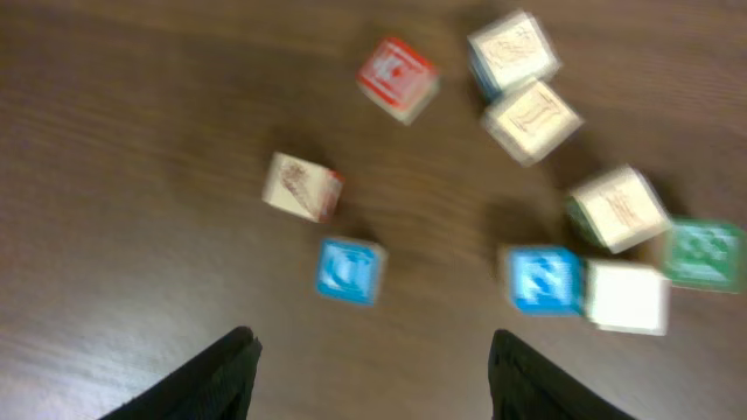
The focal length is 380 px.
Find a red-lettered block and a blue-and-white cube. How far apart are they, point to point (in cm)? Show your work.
Red-lettered block: pixel (398, 76), depth ≈ 20.5 cm
Blue-and-white cube: pixel (351, 258), depth ≈ 20.8 cm
Gap in the image plane ≈ 10.2 cm
Depth gap = 20.8 − 20.5 = 0.3 cm
Total distance = √(gap in the image plane² + depth gap²) = √(10.2² + 0.3²) = 10.2 cm
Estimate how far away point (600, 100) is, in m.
0.216
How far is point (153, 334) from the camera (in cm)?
26.4
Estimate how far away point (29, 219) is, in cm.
28.3
